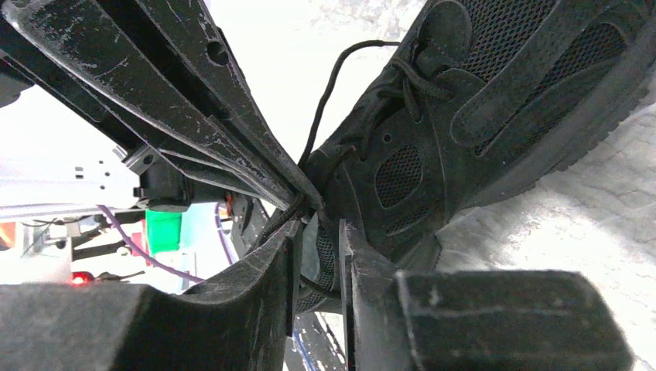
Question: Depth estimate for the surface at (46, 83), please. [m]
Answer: 0.114 metres

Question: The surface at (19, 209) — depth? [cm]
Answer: 40.0 centimetres

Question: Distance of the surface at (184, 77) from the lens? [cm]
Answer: 12.8 centimetres

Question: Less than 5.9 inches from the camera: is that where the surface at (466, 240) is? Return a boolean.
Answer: false

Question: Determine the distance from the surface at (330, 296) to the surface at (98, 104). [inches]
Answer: 5.5 inches

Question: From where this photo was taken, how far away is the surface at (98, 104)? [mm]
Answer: 136 millimetres

